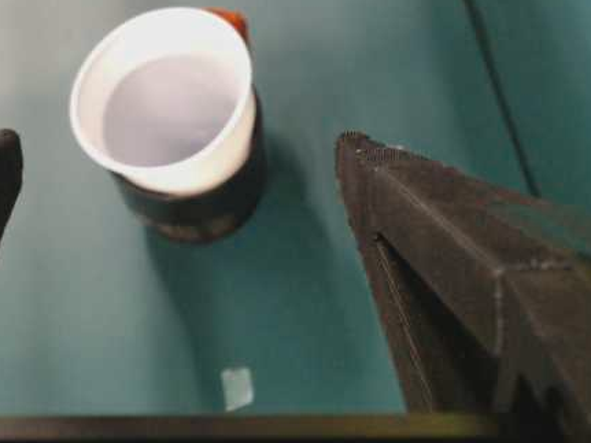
Q1. How long is the cup from one end to the other (millimeters)? Digits only.
A1. 96

Q2. Quick check: width of the cup (millimeters)? Digits only.
A2. 68

Q3. Camera-to-cup range (millimeters)? Digits only.
A3. 396

